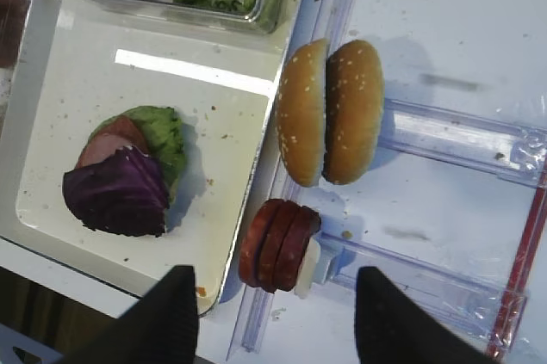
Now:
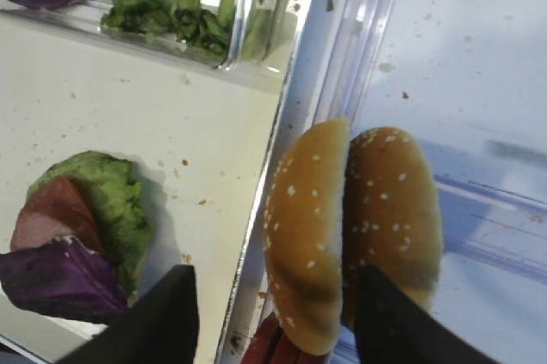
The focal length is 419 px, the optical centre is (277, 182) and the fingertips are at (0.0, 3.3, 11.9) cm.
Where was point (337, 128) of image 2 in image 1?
[322, 40]
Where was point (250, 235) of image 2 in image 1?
[262, 141]
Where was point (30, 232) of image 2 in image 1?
[97, 150]
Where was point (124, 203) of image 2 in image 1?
[168, 133]
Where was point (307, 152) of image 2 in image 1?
[304, 53]
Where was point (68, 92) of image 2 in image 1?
[130, 65]
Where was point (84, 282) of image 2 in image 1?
[138, 179]
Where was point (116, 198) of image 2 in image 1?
[162, 130]
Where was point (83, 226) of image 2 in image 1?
[139, 143]
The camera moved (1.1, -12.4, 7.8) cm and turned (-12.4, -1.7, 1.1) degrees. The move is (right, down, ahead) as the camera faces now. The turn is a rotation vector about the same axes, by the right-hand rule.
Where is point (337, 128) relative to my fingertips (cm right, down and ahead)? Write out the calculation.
Same point in image 1: (322, 40)
Lens distortion: small
Without the rotation = (322, 40) rotated by (12.4, 1.7, -1.1) degrees = (336, -73)
Disparity in y = -73 - 128 = -201 px
Pixels from centre = -73 - 182 = -255 px
Depth = (focal length · move down - pixels from centre · move ahead) / disparity = (419 · (-12.4) - (-255) · 7.8) / (-201) = (-5195.6 - (-1989)) / (-201) = -3206.6 / (-201) = 16.0 cm
Right of the camera = (x - centre x) · depth / focal length = (337 - 277) · 16.0 / 419 = 2.3 cm
Down from the camera = (y - centre y) · depth / focal length = (128 - 182) · 16.0 / 419 = -2.1 cm
Offset = (right, down, depth) - fingertips = (2.3, -2.1, 16.0) - (0.0, 3.3, 11.9) = (2.3, -5.4, 4.1) cm
Between the fingers? no
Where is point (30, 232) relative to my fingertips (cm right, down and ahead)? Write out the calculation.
Same point in image 1: (97, 150)
Lens distortion: small
Without the rotation = (97, 150) rotated by (12.4, 1.7, -1.1) degrees = (103, 60)
Disparity in y = 60 - 232 = -172 px
Pixels from centre = 60 - 182 = -122 px
Depth = (focal length · move down - pixels from centre · move ahead) / disparity = (419 · (-12.4) - (-122) · 7.8) / (-172) = (-5195.6 - (-951.6)) / (-172) = -4244 / (-172) = 24.7 cm
Right of the camera ≈ -14.3 cm
Down from the camera ≈ 2.9 cm
Offset = (right, down, depth) - fingertips = (-14.3, 2.9, 24.7) - (0.0, 3.3, 11.9) = (-14.3, -0.4, 12.8) cm
Between the fingers? no
